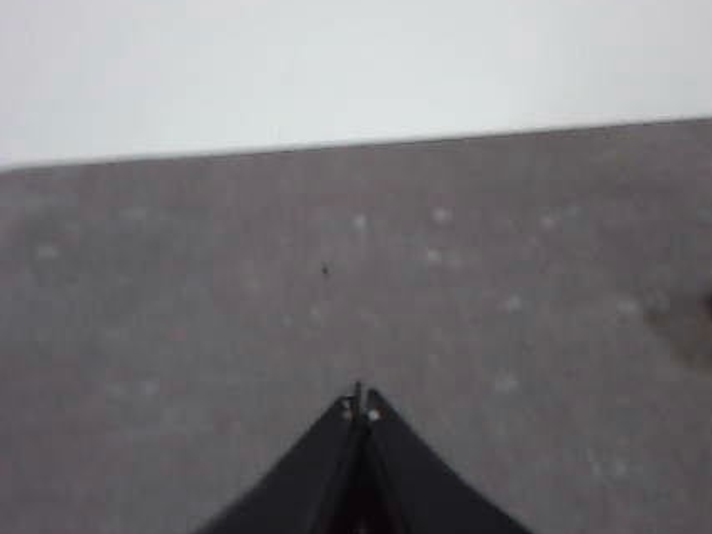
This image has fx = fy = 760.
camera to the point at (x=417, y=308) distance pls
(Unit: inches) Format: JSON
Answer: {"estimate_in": 18.7}
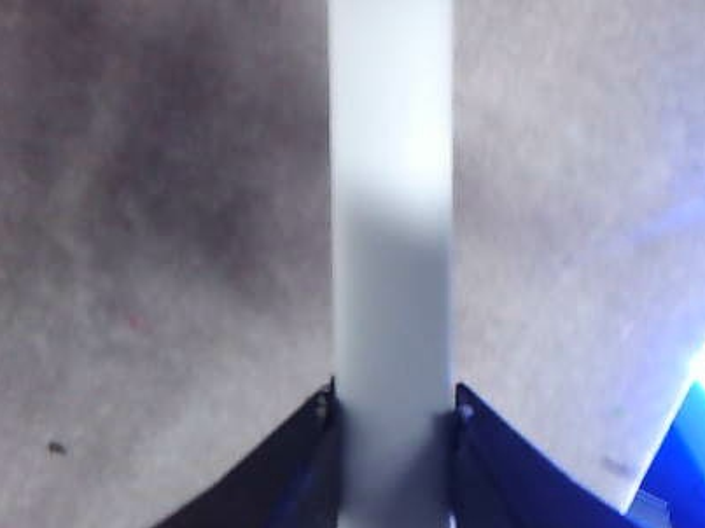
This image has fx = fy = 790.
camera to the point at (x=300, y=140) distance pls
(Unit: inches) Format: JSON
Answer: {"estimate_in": 8.6}
